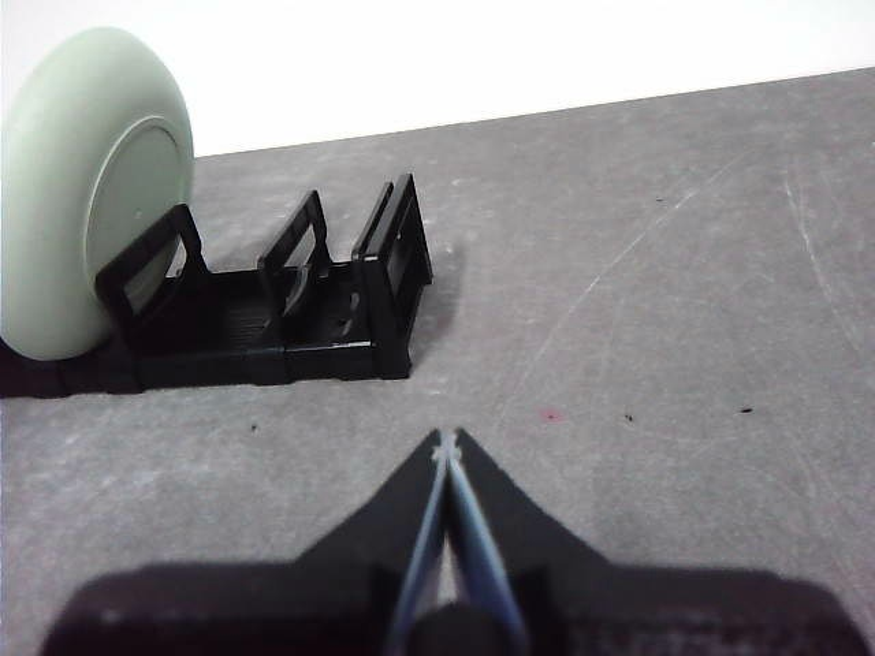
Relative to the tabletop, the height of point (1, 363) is 0.024 m.
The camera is 0.214 m above the tabletop.
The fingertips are 0.118 m off the tabletop.
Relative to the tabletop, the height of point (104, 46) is 0.182 m.
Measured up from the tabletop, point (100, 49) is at 0.181 m.
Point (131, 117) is 0.146 m above the tabletop.
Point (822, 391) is 0.000 m above the tabletop.
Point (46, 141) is 0.153 m above the tabletop.
